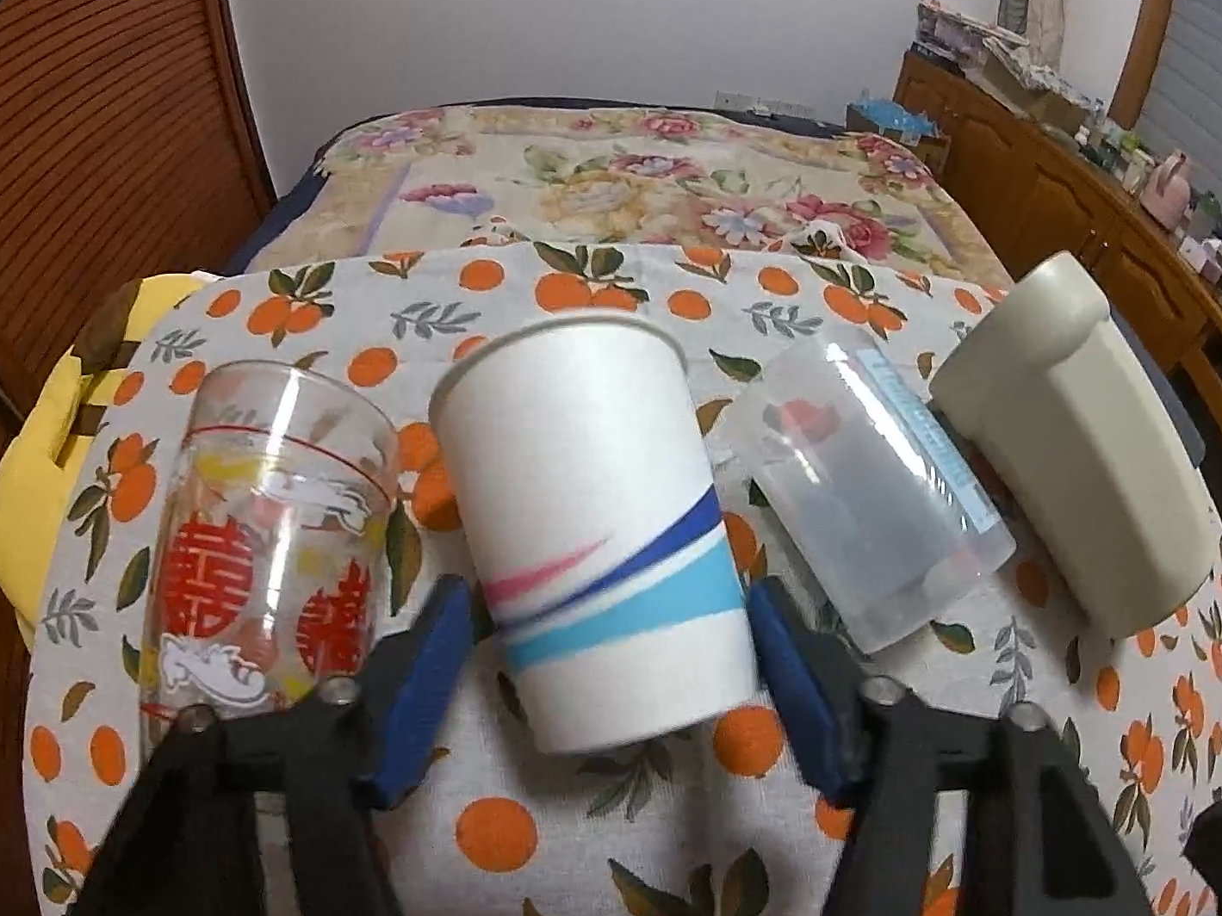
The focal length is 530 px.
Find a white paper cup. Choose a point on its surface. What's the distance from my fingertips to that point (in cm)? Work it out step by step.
Where the fingertips would meet: pixel (610, 586), depth ≈ 13.1 cm
White paper cup: pixel (599, 531), depth ≈ 9.6 cm
Ahead = object depth - fingertip depth = 9.6 - 13.1 = -3.5 cm
Right of the fingertips ≈ -0.2 cm
Down from the fingertips ≈ -2.0 cm
Distance = √(ahead² + right² + down²) = √((-3.5)² + (-0.2)² + (-2.0)²) = 4.0 cm
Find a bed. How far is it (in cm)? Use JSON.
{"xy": [617, 170], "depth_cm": 85.2}
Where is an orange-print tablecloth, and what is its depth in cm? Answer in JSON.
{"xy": [531, 824], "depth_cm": 10.9}
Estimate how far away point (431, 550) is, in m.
0.151
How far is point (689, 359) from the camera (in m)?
0.204
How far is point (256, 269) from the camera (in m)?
0.570
